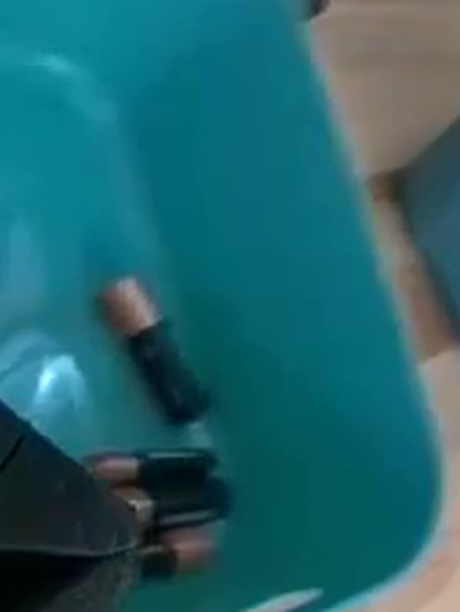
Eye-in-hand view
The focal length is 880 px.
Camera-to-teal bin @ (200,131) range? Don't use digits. thirty centimetres
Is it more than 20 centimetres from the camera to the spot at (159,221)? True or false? true
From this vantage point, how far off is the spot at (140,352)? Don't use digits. twenty-eight centimetres
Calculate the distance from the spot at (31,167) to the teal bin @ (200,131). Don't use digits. five centimetres
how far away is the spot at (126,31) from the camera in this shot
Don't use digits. thirty centimetres
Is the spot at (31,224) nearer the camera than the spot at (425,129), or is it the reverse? the spot at (31,224)
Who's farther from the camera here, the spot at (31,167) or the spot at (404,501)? the spot at (31,167)
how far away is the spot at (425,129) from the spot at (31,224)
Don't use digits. twenty-six centimetres
